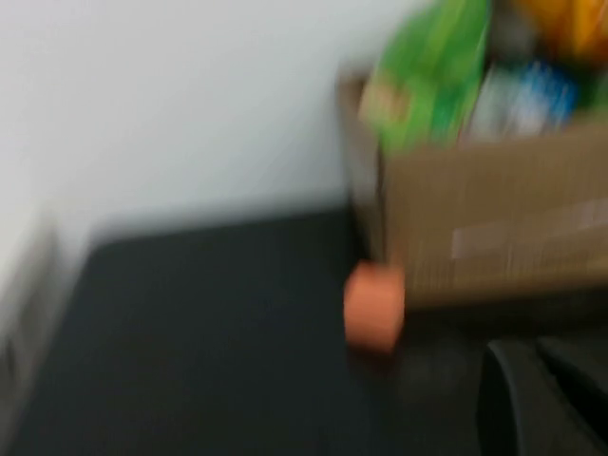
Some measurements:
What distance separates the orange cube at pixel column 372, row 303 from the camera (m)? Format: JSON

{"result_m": 0.430}

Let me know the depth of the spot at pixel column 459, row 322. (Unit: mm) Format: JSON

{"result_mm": 422}

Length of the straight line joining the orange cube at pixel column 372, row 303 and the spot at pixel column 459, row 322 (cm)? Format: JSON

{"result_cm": 6.4}

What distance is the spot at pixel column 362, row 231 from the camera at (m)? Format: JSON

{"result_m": 0.539}

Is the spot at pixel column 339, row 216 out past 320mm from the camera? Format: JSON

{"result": true}

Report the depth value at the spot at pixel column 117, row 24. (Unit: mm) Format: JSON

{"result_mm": 523}

